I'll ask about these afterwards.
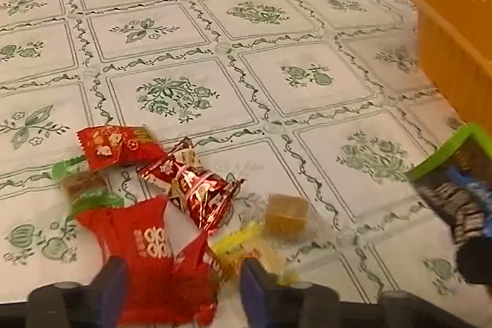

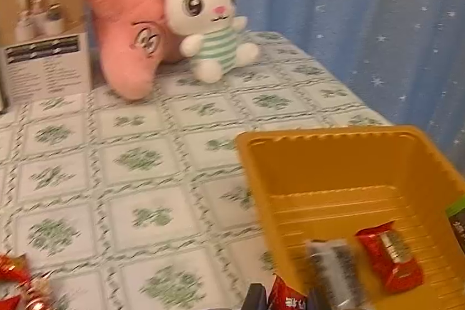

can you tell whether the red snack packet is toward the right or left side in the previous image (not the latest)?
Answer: left
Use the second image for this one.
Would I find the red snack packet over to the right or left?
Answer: right
